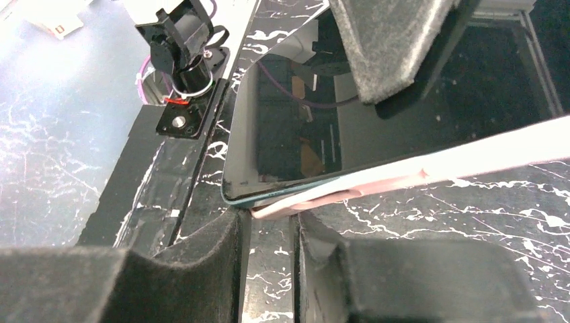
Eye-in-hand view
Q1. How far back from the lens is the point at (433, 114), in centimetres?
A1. About 6.1 centimetres from the camera.

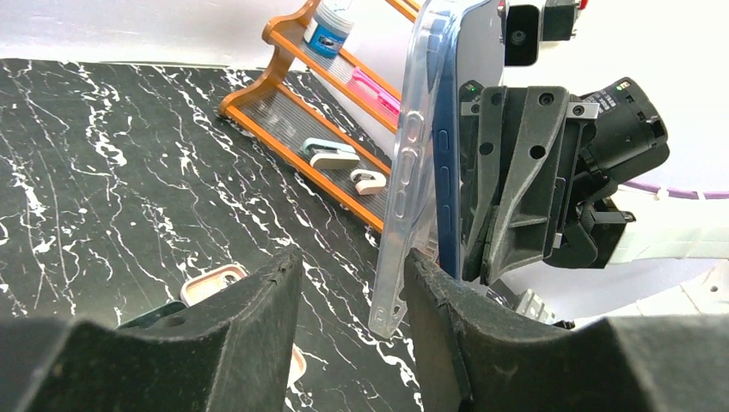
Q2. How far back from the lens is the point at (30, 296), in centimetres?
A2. About 32.0 centimetres from the camera.

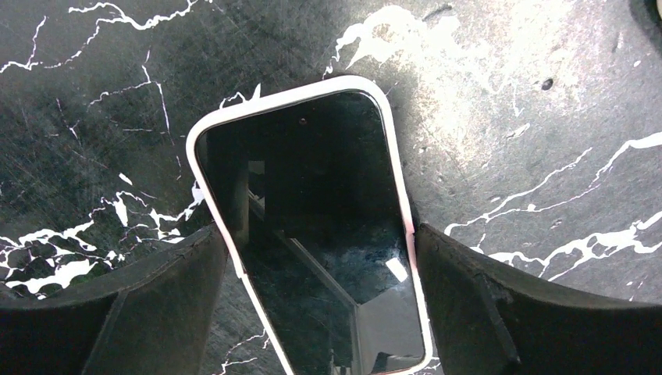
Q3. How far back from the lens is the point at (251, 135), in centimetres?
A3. About 13.1 centimetres from the camera.

